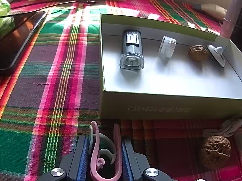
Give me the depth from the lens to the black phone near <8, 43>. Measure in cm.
19 cm.
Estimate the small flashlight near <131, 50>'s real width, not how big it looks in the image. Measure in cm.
2 cm.
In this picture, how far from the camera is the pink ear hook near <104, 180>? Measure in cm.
10 cm.
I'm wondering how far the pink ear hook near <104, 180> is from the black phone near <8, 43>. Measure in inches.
8 in.
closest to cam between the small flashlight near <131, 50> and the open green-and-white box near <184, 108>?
The open green-and-white box.
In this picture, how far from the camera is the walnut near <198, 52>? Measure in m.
0.20 m.
